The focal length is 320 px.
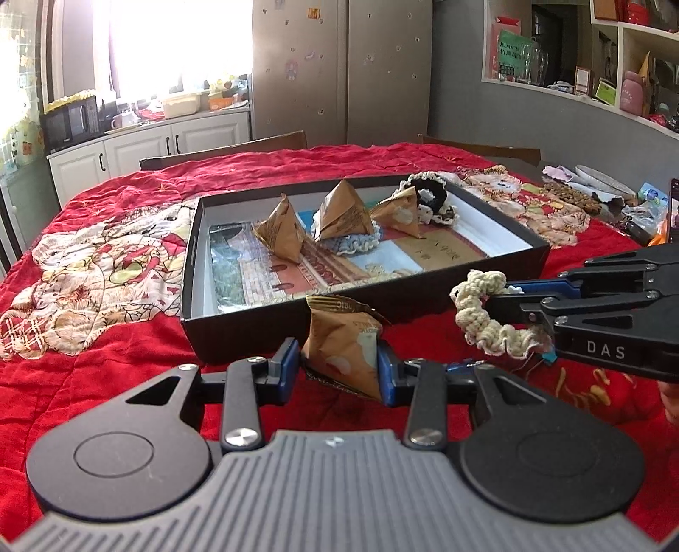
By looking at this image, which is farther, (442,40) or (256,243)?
(442,40)

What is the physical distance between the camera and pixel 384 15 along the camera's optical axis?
1.164 metres

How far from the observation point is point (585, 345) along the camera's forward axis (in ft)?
0.366

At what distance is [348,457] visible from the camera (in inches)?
2.05

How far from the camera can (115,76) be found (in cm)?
151.4

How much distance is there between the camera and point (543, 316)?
0.145 m

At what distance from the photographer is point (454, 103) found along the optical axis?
54.12 inches

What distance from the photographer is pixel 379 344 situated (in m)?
0.140

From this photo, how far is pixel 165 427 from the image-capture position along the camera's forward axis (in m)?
0.057

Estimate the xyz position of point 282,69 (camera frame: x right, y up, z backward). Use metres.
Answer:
(-0.242, 0.910, -1.214)

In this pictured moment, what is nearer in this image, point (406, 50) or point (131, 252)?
point (131, 252)

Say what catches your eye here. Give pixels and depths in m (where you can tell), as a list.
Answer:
- small blue clip (461,366)
- brown pyramid-shaped packet (344,353): 0.138 m
- cream scrunchie (480,316): 0.175 m
- red quilted cloth (127,374): 0.178 m

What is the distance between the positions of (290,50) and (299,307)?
1423 mm

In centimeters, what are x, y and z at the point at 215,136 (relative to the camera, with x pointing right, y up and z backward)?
(-68.8, 76.3, -160.4)

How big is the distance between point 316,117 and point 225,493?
1544 mm

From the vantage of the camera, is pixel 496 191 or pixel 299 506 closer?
pixel 299 506

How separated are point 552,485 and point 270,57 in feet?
5.058

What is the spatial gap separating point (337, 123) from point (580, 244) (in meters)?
1.315
